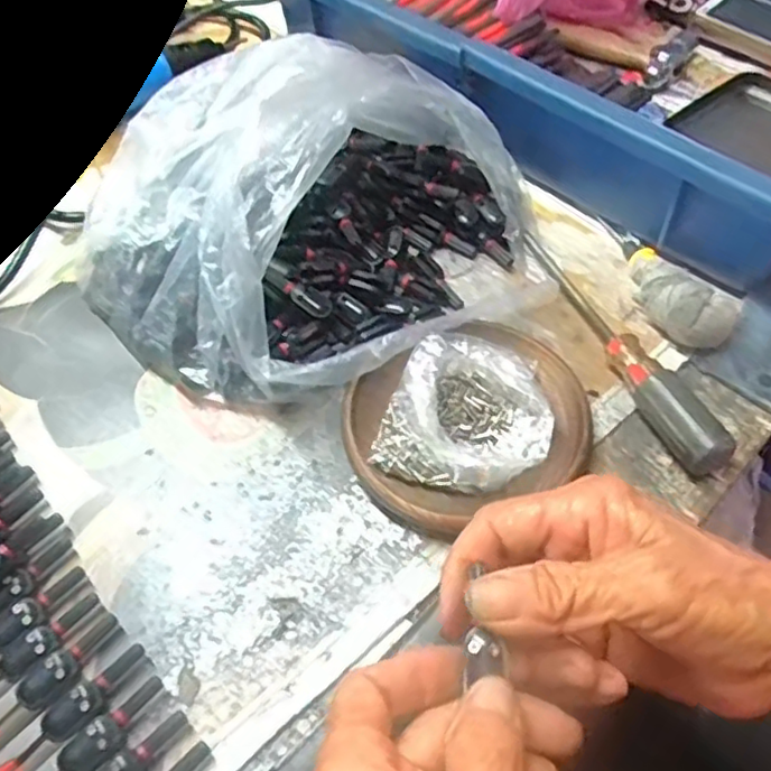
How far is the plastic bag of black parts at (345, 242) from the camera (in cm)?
38.3
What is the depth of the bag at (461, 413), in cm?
33.2
